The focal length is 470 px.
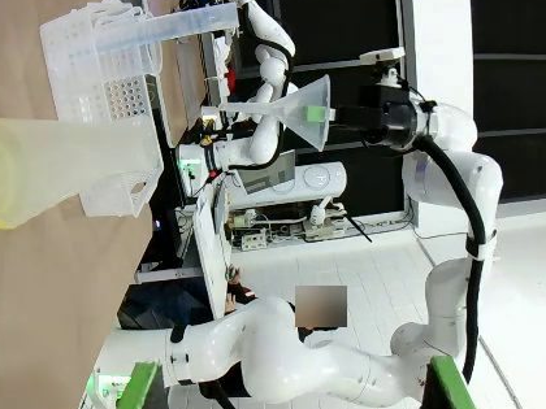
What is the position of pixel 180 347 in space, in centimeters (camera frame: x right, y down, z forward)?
(-17.0, 25.6, 81.2)

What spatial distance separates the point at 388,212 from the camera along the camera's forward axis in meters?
4.759

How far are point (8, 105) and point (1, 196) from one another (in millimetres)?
128

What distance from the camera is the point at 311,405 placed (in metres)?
2.877

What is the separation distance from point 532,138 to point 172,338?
4660mm

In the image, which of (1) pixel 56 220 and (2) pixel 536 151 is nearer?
(1) pixel 56 220

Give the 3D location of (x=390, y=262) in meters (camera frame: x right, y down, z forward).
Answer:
(1.090, 0.537, 4.252)

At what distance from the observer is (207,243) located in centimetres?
209.8

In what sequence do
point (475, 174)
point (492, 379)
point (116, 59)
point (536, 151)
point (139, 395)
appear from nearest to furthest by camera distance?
point (139, 395), point (116, 59), point (475, 174), point (492, 379), point (536, 151)

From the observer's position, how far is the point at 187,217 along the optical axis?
2.283m

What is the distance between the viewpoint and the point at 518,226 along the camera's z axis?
4.471 m

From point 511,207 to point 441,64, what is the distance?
182.8cm

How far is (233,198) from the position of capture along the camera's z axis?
3295 mm

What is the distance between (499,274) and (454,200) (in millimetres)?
3598

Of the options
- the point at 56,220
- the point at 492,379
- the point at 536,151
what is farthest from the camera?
the point at 536,151

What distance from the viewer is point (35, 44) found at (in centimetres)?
49.7

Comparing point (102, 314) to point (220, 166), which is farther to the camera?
point (220, 166)

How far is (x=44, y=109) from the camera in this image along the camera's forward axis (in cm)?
51.8

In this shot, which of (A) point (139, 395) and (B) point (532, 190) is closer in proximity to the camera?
(A) point (139, 395)

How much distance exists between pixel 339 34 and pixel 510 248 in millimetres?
2569

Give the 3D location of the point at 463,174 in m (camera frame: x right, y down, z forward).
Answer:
(0.293, -0.049, 0.686)

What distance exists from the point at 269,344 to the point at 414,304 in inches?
124.46

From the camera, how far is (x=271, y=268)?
14.735 feet
